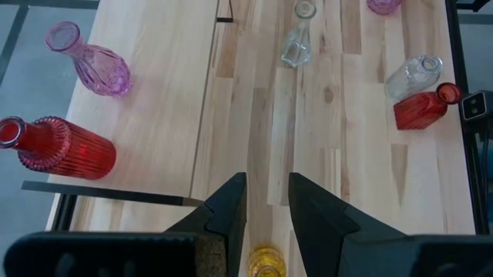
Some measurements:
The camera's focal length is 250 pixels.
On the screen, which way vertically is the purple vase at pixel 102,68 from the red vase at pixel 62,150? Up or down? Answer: up
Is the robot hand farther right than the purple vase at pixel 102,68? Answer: Yes.
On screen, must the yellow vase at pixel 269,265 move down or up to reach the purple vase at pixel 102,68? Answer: up
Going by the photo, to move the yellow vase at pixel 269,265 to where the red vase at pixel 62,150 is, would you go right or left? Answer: left
